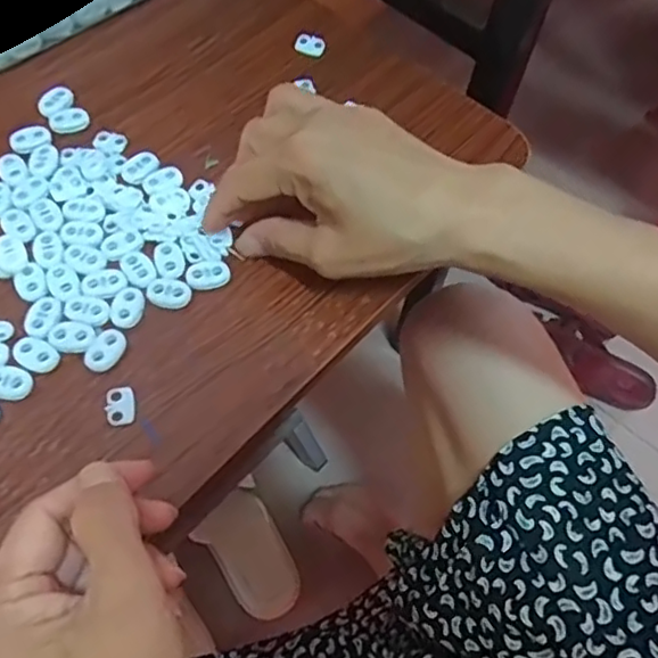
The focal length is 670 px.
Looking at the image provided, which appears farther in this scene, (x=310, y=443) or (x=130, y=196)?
(x=310, y=443)

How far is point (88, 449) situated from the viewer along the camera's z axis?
318 mm

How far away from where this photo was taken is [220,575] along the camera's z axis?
0.777 meters

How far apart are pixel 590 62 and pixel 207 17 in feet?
3.403

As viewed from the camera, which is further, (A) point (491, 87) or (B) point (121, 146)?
(A) point (491, 87)

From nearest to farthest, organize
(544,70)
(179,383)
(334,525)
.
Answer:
(179,383) → (334,525) → (544,70)

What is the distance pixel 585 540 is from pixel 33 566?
0.996ft

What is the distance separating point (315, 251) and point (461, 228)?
0.069 meters

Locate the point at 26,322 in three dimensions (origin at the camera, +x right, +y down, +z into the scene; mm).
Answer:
(-151, -3, 337)

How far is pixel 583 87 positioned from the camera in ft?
4.196

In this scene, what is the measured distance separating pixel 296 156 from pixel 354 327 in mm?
95

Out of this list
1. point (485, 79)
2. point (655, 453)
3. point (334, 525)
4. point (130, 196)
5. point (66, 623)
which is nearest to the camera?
point (66, 623)

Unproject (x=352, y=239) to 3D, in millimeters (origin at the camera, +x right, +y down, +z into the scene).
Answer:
(11, -41, 310)

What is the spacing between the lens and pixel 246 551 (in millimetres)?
771

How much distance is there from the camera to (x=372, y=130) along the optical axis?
0.316 meters

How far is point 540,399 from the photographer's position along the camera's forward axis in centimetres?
43.1

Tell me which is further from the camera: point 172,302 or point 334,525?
point 334,525

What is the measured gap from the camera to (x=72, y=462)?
0.315 meters

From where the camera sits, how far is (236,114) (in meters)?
0.418

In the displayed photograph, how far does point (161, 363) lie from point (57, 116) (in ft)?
0.576

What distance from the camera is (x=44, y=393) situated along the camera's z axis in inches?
12.91

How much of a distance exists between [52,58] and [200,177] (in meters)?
0.139

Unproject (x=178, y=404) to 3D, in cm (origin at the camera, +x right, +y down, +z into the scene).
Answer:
(-7.3, 3.7, 32.7)
